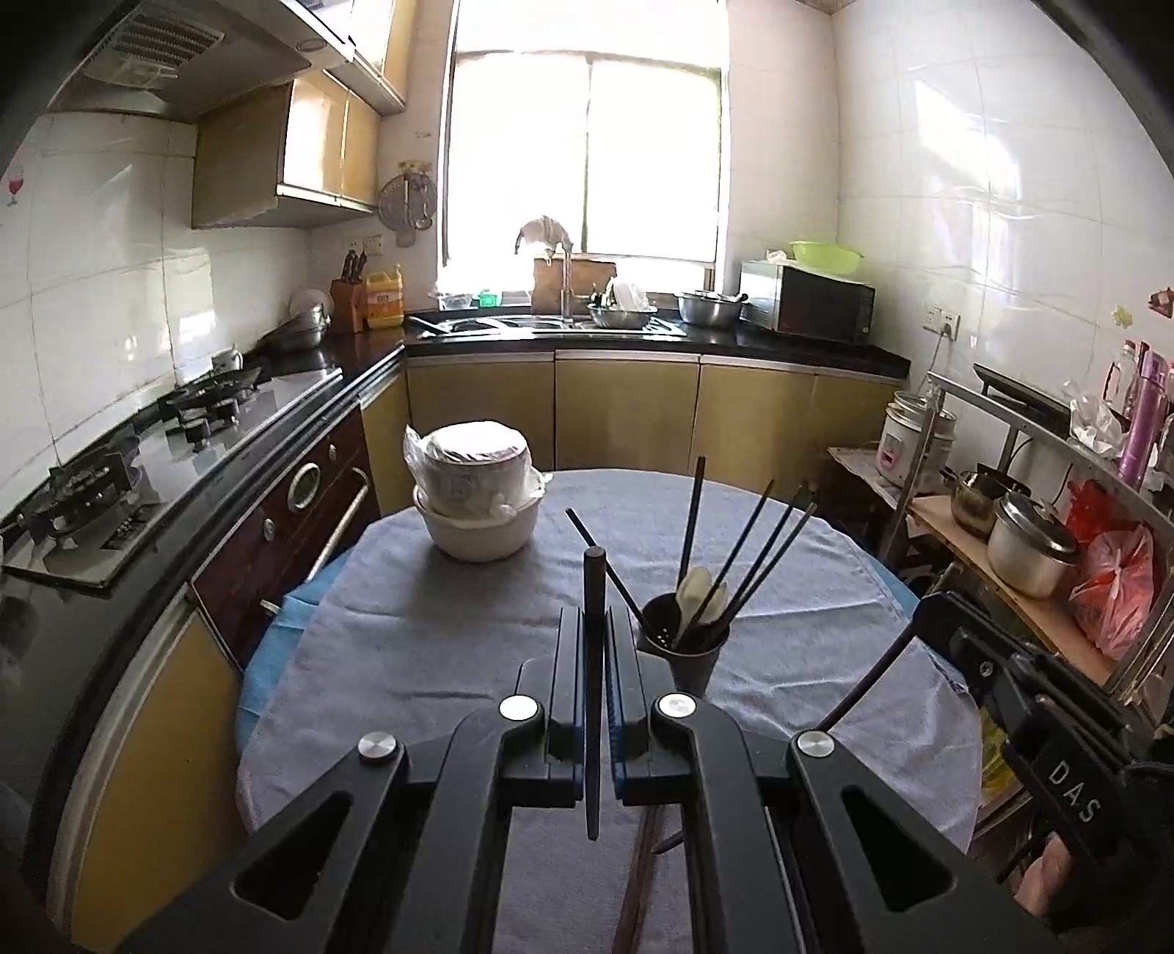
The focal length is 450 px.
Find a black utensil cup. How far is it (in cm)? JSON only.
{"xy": [662, 614], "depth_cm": 40.1}
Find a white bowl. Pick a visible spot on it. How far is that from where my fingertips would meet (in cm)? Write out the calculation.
Where the fingertips would meet: at (585, 621), depth ≈ 13.1 cm
White bowl: at (475, 541), depth ≈ 56.1 cm
Forward = object depth − fingertip depth = 56.1 − 13.1 = 43.0 cm
Right of the fingertips ≈ -14.1 cm
Down from the fingertips ≈ 1.4 cm
Distance = √(forward² + right² + down²) = √(43.0² + (-14.1)² + 1.4²) = 45.3 cm
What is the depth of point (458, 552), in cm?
57.6
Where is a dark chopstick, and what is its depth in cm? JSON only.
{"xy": [695, 508], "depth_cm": 40.1}
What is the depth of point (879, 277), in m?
1.346
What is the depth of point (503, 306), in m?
1.625
